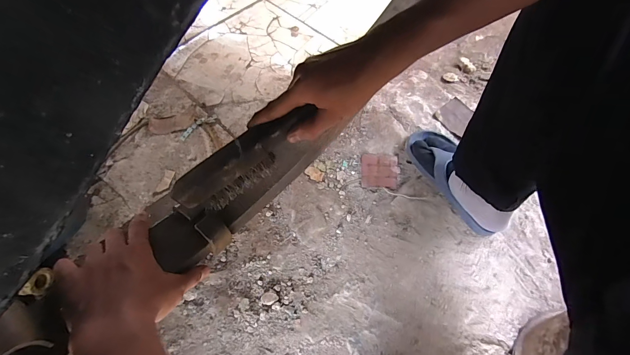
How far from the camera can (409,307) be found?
1.926 feet

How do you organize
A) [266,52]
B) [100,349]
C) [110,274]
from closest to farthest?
[100,349], [110,274], [266,52]

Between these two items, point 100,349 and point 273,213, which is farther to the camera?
point 273,213

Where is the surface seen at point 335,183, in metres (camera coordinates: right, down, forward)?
(0.044, 0.013, 0.701)

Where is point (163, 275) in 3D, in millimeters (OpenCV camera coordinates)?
(-151, 97, 324)

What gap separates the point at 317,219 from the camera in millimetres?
650

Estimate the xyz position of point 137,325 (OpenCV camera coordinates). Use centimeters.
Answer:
(-12.9, 10.8, 23.6)

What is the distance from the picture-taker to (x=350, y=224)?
65.4cm

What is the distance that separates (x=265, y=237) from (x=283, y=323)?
160mm

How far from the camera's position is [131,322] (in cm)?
23.6

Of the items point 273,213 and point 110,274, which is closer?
point 110,274

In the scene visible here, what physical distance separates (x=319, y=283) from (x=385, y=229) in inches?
6.52

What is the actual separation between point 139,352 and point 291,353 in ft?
1.30

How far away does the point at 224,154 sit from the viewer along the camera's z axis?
0.36 m

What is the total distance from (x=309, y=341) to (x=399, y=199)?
1.051ft

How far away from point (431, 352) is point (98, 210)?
0.70 metres

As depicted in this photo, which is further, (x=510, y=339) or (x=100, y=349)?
(x=510, y=339)

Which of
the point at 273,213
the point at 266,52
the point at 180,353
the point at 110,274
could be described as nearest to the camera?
the point at 110,274

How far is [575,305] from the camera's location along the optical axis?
38.7 centimetres

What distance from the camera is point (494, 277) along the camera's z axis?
61.1 cm

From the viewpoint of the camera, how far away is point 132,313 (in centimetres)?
24.3

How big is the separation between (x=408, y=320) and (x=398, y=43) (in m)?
0.48

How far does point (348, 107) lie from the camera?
33.2 centimetres
